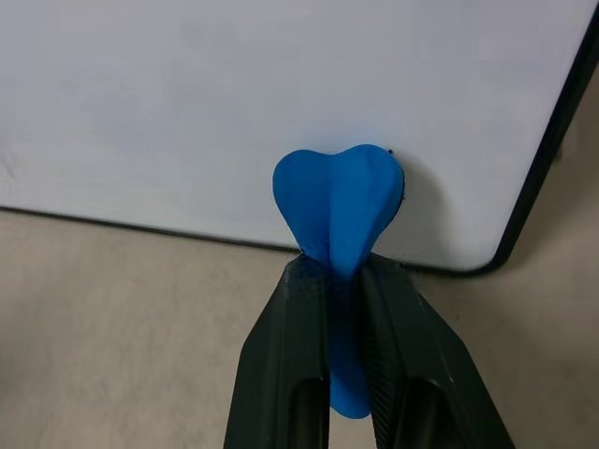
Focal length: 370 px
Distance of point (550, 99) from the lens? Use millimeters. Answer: 82
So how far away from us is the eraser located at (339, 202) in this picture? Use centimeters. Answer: 9.2
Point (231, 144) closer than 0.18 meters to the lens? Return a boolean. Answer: True
